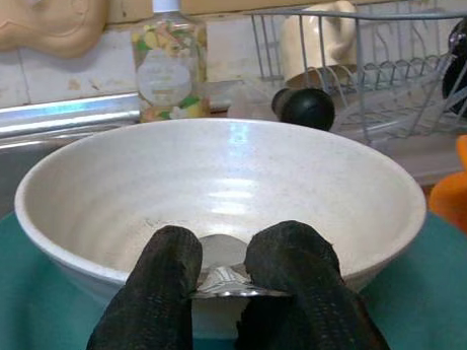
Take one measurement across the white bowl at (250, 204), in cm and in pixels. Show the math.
Actual span ≈ 14.7 cm
Opposite edges: (19, 217), (422, 196)
Apparent span = √((422 − 19)² + (217 − 196)²) = 404 px
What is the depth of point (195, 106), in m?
0.444
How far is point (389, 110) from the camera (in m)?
0.423
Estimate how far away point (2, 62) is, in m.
0.525
